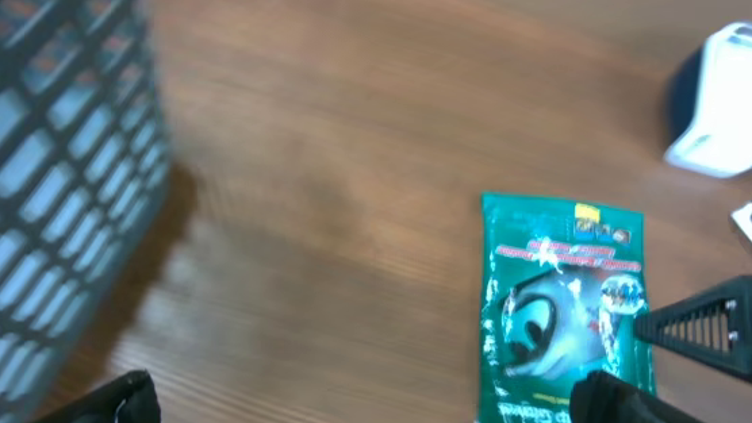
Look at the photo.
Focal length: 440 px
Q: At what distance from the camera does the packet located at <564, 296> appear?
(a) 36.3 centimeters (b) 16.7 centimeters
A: (a) 36.3 centimeters
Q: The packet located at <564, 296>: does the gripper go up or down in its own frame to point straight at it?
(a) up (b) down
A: (b) down
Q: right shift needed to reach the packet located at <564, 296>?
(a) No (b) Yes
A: (b) Yes
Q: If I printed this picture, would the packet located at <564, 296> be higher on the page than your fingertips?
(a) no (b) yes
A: (b) yes
